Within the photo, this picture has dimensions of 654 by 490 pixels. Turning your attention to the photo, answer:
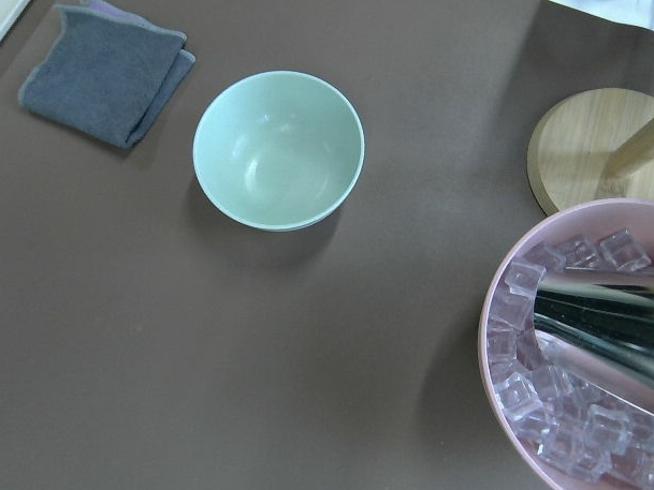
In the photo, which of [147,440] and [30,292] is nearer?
[147,440]

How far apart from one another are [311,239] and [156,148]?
167 millimetres

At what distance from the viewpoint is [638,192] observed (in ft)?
1.356

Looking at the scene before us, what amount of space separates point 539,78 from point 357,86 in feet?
0.551

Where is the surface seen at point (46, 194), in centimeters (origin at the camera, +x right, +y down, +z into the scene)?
(-25.0, -4.5, 44.1)

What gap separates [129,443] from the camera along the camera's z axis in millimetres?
385

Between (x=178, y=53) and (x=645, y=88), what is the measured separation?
0.432 m

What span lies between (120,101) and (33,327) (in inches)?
8.33

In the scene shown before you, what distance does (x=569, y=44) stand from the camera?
464 millimetres

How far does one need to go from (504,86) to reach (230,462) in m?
0.399

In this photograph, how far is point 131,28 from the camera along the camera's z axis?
47.1 centimetres

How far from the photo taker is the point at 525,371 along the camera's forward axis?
331 mm

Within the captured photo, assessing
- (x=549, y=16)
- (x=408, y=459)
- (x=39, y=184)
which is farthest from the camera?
(x=549, y=16)

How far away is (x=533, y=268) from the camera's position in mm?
330

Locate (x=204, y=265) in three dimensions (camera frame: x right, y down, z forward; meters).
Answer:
(-0.104, 0.017, 0.420)

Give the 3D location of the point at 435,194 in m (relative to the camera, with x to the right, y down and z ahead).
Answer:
(0.094, -0.044, 0.431)

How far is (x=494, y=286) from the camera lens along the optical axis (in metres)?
0.312

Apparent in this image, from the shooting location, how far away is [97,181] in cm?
44.3

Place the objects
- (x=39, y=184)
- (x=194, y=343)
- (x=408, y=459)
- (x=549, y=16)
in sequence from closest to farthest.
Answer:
1. (x=408, y=459)
2. (x=194, y=343)
3. (x=39, y=184)
4. (x=549, y=16)

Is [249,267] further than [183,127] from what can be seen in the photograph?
No

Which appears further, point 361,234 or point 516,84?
point 516,84

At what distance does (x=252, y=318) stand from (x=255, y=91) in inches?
7.39

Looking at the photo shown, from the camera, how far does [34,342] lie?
40.8cm
